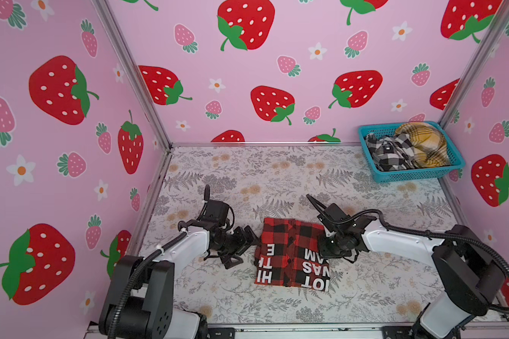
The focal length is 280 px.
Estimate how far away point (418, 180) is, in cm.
110.4
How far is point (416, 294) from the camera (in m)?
0.84
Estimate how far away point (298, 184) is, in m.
1.10
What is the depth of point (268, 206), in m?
1.04
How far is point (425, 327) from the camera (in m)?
0.64
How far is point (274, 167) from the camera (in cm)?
115.4
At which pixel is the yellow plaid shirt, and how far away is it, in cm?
(430, 144), 108.1 cm
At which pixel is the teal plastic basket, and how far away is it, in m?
(456, 163), 1.063 m
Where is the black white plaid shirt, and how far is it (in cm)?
(388, 154), 106.4 cm
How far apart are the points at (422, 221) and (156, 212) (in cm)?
96.4
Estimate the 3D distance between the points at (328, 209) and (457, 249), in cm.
30.1
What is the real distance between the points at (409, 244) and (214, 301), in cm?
58.7
